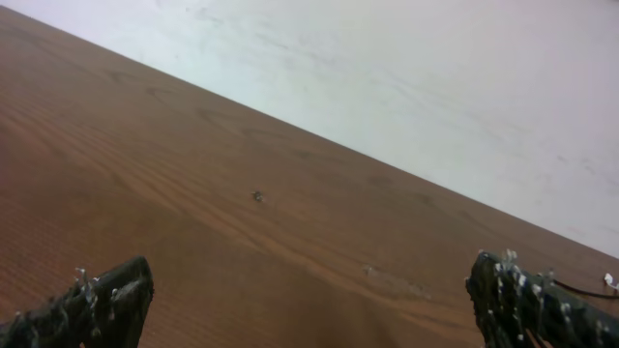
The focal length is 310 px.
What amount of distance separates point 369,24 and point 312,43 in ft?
0.342

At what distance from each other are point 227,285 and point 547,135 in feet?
1.806

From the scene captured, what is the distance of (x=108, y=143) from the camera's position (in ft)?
1.343

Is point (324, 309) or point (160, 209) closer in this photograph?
point (324, 309)

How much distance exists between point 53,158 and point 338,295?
35.2 cm

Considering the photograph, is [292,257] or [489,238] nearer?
[292,257]

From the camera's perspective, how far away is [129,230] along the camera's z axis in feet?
0.991

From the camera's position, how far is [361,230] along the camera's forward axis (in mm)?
408

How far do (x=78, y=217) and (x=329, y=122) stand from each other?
438mm

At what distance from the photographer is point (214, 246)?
315 millimetres

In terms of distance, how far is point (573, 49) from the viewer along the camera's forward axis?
0.461 metres

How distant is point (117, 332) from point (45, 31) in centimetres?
86.8

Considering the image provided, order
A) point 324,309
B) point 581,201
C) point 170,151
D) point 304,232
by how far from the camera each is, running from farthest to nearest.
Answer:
1. point 581,201
2. point 170,151
3. point 304,232
4. point 324,309

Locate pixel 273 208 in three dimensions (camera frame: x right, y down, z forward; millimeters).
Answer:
(-42, 45, 395)

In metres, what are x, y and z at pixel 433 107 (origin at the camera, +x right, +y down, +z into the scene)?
(0.224, -0.114, 0.550)

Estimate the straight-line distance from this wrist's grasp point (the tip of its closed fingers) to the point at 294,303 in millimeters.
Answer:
211

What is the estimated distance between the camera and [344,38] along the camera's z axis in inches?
21.48

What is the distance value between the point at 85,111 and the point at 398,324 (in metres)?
0.500

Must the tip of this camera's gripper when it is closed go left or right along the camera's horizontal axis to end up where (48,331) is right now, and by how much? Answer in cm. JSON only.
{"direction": "left", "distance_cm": 4.9}

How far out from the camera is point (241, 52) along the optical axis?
23.96 inches

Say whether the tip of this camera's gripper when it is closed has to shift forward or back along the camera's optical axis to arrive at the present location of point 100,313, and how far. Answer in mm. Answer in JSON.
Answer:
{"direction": "back", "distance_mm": 25}

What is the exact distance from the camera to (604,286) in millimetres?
463

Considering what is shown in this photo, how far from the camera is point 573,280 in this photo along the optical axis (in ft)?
1.485

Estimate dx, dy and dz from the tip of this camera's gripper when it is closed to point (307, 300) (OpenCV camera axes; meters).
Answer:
(0.001, 0.085, 0.200)

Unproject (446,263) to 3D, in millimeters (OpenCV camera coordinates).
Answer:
(179, 117, 401)

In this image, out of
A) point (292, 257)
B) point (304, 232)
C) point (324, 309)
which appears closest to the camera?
point (324, 309)
